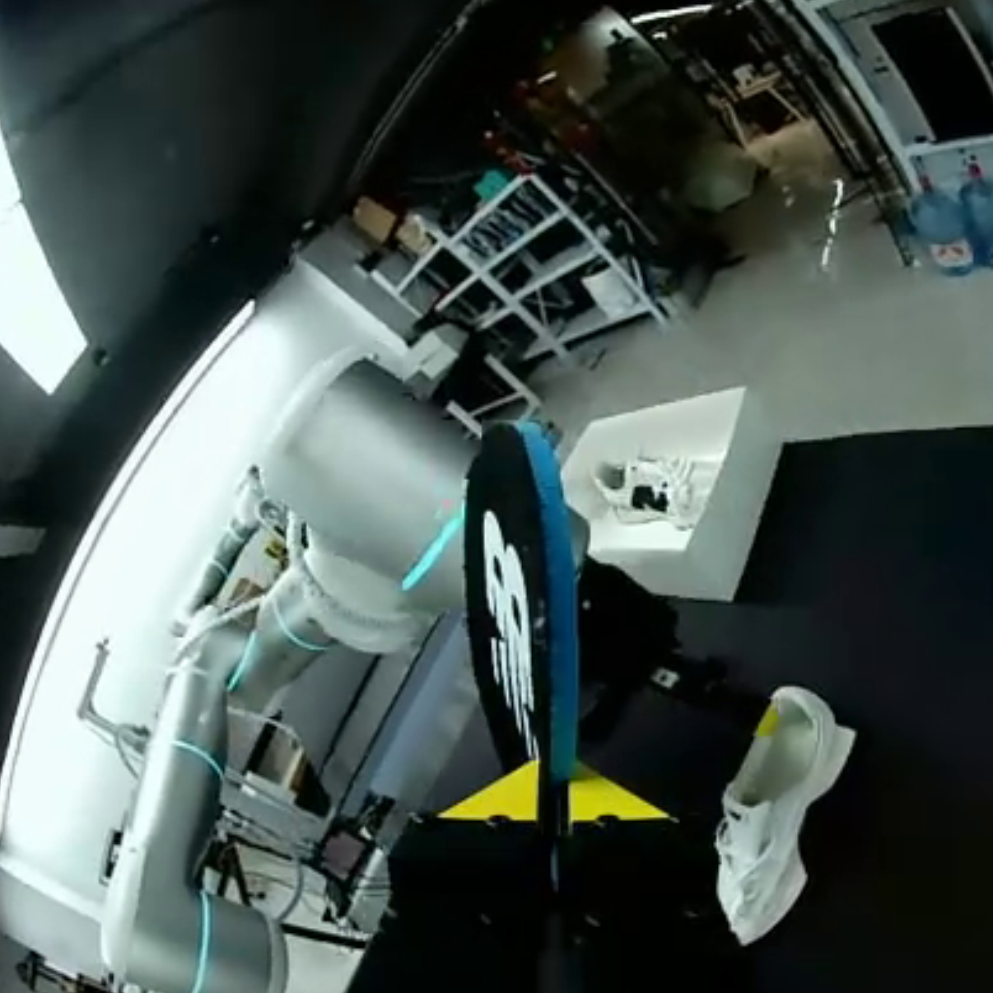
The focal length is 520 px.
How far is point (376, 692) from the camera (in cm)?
139.7
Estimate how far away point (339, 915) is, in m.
1.642
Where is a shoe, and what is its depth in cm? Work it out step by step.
Position in the image: (645, 490)
Endpoints: (649, 458), (649, 519)
Apparent size = 519 − 458 = 61 px
Real size ≈ 11.0 cm
Depth = focal length × real size / apparent size = 520 × 11.0 / 61 = 93.8 cm
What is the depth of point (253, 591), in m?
3.887
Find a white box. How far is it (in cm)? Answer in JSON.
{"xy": [710, 547], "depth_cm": 67.3}
